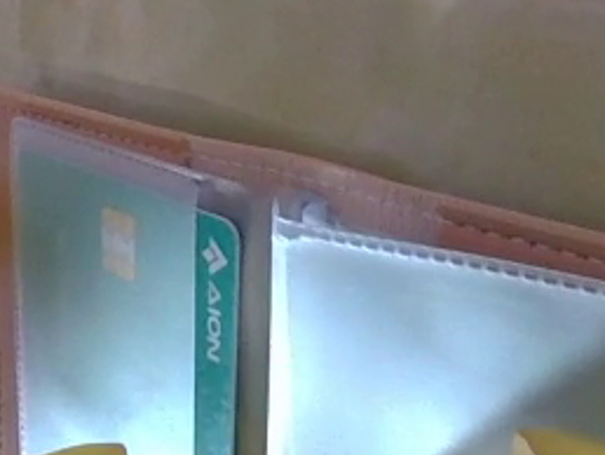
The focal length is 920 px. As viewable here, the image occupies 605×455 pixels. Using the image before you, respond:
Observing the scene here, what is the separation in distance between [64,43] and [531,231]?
9.4 centimetres

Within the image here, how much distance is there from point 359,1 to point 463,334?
44 mm

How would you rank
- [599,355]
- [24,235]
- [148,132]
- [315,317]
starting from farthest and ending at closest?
[24,235] > [148,132] > [315,317] > [599,355]

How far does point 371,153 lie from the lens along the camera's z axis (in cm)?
12.1

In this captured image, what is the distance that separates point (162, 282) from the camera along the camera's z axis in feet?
0.465

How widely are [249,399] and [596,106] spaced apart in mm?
66

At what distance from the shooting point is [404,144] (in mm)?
117

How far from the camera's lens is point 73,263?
15.8cm

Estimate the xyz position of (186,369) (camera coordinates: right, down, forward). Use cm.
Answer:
(-1.8, 2.1, 14.3)

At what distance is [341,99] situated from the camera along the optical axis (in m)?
0.123

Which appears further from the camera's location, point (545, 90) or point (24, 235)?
point (24, 235)

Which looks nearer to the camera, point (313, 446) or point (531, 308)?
point (531, 308)

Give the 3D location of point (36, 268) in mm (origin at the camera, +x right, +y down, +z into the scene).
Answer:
(-48, 7, 168)

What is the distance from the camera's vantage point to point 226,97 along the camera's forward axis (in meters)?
0.137

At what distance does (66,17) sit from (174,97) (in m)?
0.031

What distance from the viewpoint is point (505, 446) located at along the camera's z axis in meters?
0.111

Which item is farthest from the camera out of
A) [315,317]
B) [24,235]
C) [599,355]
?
[24,235]

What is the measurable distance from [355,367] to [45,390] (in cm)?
7.8

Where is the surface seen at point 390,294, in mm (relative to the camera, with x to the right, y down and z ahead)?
(11, 8, 115)

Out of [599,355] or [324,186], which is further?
[324,186]

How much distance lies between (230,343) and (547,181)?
5.3 centimetres

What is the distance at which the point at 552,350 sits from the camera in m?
0.104

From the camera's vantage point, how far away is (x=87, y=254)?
0.506 ft
